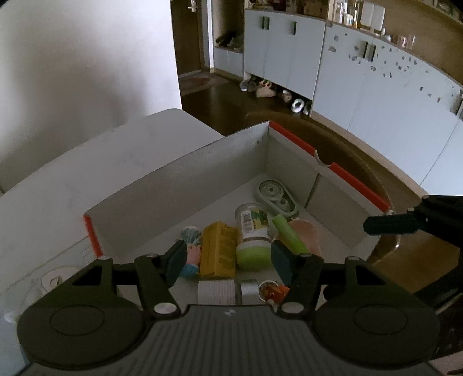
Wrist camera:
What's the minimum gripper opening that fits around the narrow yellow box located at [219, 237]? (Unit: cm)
Measured across, the narrow yellow box located at [219, 237] comes to 4.0 cm.
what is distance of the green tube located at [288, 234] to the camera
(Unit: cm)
The camera sees the green tube located at [288, 234] at a depth of 25.3 cm.
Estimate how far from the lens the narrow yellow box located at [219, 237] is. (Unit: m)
Seen from the camera, the narrow yellow box located at [219, 237] lies at a depth of 0.248 m.
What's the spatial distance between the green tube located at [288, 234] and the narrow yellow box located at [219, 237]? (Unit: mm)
The 3D distance between the green tube located at [288, 234] and the narrow yellow box located at [219, 237] comes to 84 mm.
